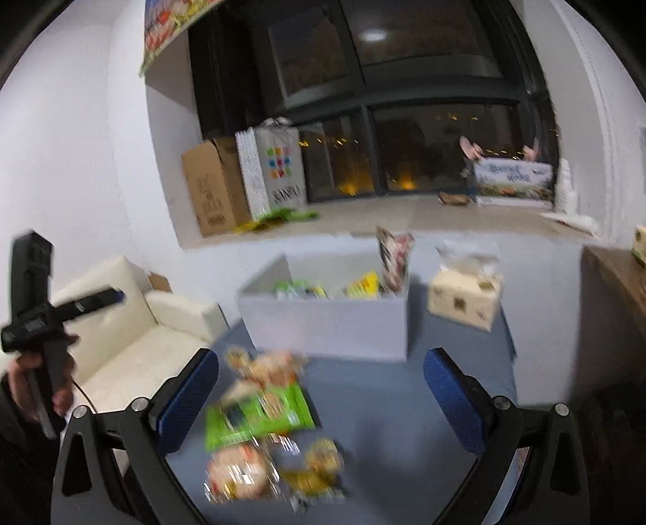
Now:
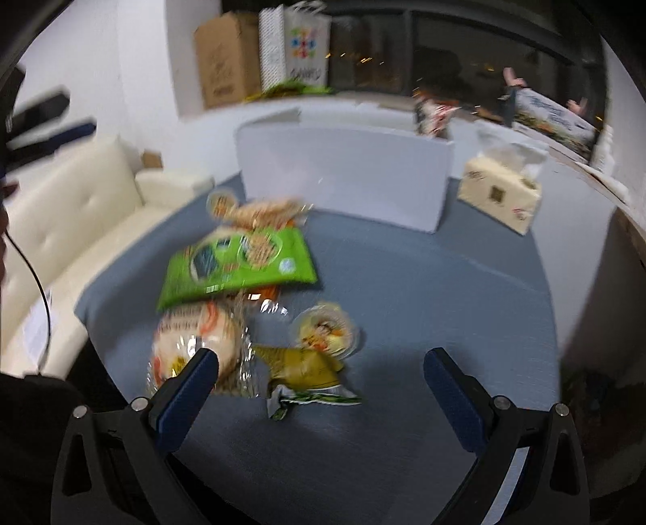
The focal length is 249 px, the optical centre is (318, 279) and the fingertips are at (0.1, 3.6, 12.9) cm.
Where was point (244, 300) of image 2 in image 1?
[267, 440]
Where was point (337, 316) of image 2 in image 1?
[331, 448]
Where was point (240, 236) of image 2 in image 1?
[257, 394]
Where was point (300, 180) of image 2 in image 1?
[294, 338]
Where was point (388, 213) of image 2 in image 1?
[367, 352]
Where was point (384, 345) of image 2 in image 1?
[366, 461]
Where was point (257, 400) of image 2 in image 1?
[286, 504]
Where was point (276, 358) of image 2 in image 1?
[294, 480]
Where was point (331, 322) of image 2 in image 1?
[327, 453]
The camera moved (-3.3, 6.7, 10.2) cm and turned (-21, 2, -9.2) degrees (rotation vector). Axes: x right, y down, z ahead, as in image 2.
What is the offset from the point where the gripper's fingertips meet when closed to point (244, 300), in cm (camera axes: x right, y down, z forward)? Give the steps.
Same point in image 1: (267, 440)
Lens distortion: too large to triangulate
Depth by eye ≈ 21.1 cm
Right of the camera ≈ -6.5 cm
Down from the camera ≈ 1.8 cm
From the fingertips = (right, down, depth) - fingertips = (-6.5, 1.8, 21.1) - (0.1, 3.6, 12.9) = (-6.6, -1.8, 8.2) cm
Would the fingertips close on that exact spot? no
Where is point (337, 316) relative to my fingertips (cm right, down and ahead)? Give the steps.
Same point in image 1: (331, 448)
Lens distortion: too large to triangulate
Depth by eye ≈ 17.6 cm
Right of the camera = (x - centre x) × depth / focal length = (337 - 318) × 17.6 / 249 = 1.3 cm
Down from the camera = (y - centre y) × depth / focal length = (316 - 279) × 17.6 / 249 = 2.6 cm
From the fingertips = (right, down, depth) - fingertips = (1.3, 2.6, 17.6) - (0.1, 3.6, 12.9) = (1.2, -1.0, 4.7) cm
Would the fingertips close on that exact spot? no
